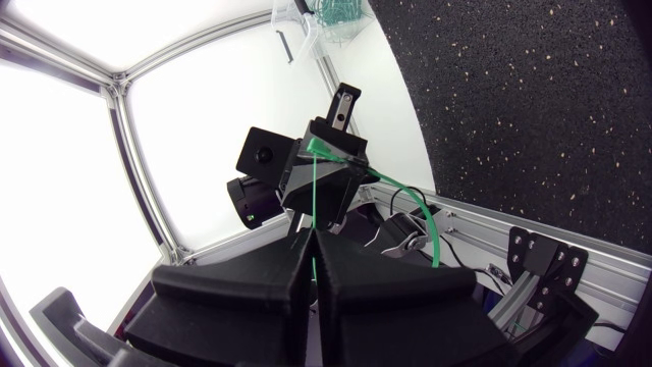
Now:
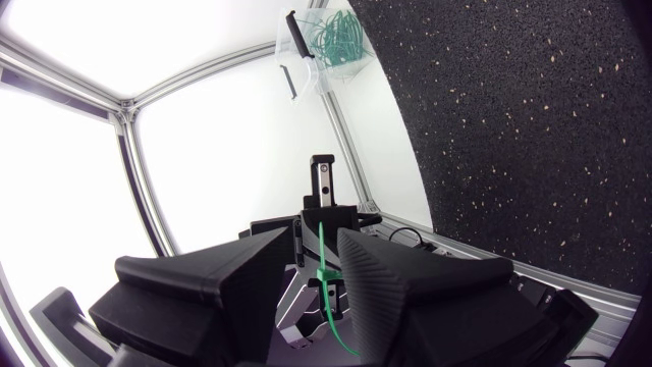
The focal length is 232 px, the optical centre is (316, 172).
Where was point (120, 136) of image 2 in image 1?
[112, 109]
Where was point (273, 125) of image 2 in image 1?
[268, 92]
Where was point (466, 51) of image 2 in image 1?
[466, 6]
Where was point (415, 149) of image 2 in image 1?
[416, 107]
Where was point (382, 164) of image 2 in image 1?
[381, 128]
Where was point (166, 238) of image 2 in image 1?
[160, 212]
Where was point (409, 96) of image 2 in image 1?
[409, 53]
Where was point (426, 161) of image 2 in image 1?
[428, 119]
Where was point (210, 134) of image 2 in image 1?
[204, 102]
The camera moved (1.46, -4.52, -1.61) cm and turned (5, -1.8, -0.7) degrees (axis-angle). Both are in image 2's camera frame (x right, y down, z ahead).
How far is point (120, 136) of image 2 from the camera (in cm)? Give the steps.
Match in image 1: (112, 109)
Lens distortion: too large to triangulate
Depth by eye ≈ 61.1 cm
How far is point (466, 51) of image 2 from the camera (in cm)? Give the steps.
Match in image 1: (466, 6)
Lens distortion: too large to triangulate
Depth by eye ≈ 24.1 cm
